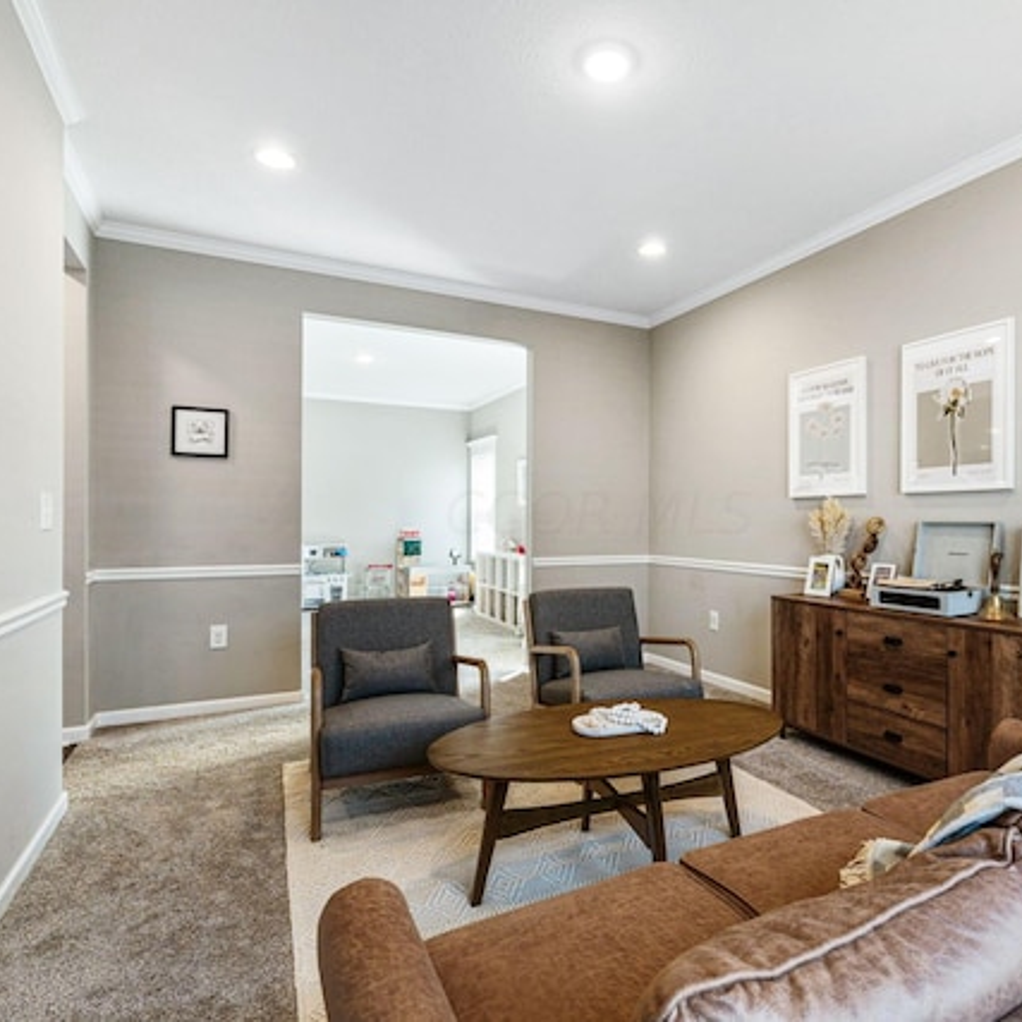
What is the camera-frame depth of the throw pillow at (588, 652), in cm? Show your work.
Edges: (551, 644), (622, 638)
Real size across the line of sight ~ 35.8 cm
Size in the image = sqrt((622 - 551)**2 + (644 - 638)**2) = 71 px
Focal length ~ 670 px
Depth = focal length * real size / size in the image = 670 * 35.8 / 71 = 337.8 cm
